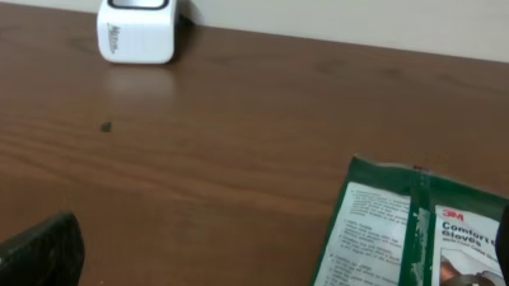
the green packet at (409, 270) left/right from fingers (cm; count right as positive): +8.1
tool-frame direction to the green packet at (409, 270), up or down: down
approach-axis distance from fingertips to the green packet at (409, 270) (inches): 4.9
